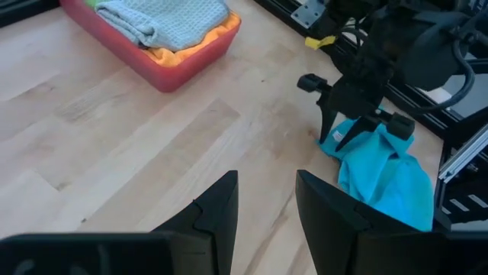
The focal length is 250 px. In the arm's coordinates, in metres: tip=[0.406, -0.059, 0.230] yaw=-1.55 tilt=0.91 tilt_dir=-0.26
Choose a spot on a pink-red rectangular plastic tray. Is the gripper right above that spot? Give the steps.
Pink-red rectangular plastic tray: pixel (166, 77)
Where the gripper would land: (190, 243)
Gap right in the image ≈ -0.064 m
Gap up in the image ≈ 0.213 m
Image right, in the arm's axes = (cos(yaw), sin(yaw)) = (cos(-1.55), sin(-1.55)) = (0.021, -1.000)
Image up, in the arm's axes = (-sin(yaw), cos(yaw)) = (1.000, 0.021)
Move = gap right * image right + gap up * image up = -0.064 * (0.021, -1.000) + 0.213 * (1.000, 0.021) = (0.212, 0.068) m
New position = tip + move = (0.406, -0.059) + (0.212, 0.068) = (0.618, 0.009) m
Length of the move = sqrt(0.212^2 + 0.068^2) = 0.223 m
Lined up (within 0.02 m)? 0.223 >= 0.02, so no
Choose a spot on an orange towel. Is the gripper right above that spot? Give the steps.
Orange towel: pixel (168, 58)
Where the gripper would land: (190, 243)
Gap right in the image ≈ -0.063 m
Gap up in the image ≈ 0.222 m
Image right, in the arm's axes = (cos(yaw), sin(yaw)) = (cos(-1.55), sin(-1.55)) = (0.021, -1.000)
Image up, in the arm's axes = (-sin(yaw), cos(yaw)) = (1.000, 0.021)
Move = gap right * image right + gap up * image up = -0.063 * (0.021, -1.000) + 0.222 * (1.000, 0.021) = (0.221, 0.068) m
New position = tip + move = (0.406, -0.059) + (0.221, 0.068) = (0.627, 0.009) m
Length of the move = sqrt(0.221^2 + 0.068^2) = 0.231 m
Lined up (within 0.02 m)? 0.231 >= 0.02, so no
